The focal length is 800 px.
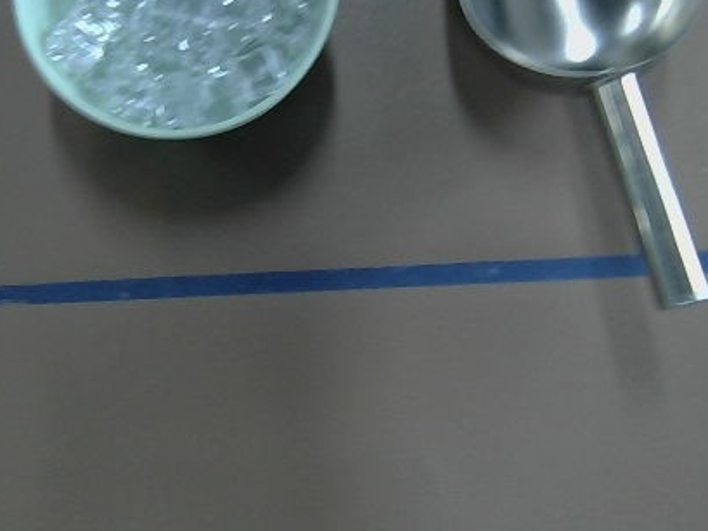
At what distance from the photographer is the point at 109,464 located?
36.5 cm

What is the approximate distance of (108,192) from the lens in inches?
14.63

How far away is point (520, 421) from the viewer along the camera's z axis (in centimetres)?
36.7

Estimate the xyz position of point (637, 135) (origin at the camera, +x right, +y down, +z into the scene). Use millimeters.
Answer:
(111, -51, 323)

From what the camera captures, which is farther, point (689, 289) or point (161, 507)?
point (161, 507)

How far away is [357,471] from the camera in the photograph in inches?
14.38

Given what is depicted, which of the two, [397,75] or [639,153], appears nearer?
[639,153]

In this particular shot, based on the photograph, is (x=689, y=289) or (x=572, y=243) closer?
(x=689, y=289)

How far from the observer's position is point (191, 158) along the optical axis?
14.68 inches

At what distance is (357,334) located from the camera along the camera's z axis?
369 mm

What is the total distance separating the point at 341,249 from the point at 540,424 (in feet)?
0.39

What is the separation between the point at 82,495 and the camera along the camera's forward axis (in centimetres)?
36.4

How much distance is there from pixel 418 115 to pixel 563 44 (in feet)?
0.23

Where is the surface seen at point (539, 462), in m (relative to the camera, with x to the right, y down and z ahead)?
(0.081, 0.087, 0.366)

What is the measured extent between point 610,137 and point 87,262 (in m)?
0.24

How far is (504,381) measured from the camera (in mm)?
368

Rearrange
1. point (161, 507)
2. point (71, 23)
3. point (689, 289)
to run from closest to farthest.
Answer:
point (689, 289) < point (71, 23) < point (161, 507)

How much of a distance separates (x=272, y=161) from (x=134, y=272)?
0.08 m

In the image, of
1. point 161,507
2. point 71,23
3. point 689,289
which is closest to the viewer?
point 689,289

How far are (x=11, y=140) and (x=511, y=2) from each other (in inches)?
9.47

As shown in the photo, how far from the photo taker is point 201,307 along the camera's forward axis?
0.37 m

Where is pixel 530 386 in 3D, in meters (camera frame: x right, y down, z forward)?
(0.078, 0.054, 0.368)

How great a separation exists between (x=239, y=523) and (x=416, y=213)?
0.533ft
